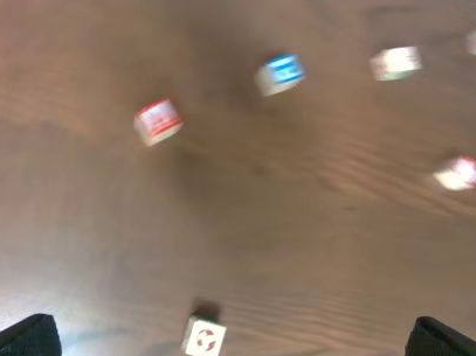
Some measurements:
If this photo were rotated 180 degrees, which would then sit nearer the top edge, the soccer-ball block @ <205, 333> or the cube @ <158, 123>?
The soccer-ball block.
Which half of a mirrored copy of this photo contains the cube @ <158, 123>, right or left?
Right.
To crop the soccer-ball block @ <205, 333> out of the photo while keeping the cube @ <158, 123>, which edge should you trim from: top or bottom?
Bottom.
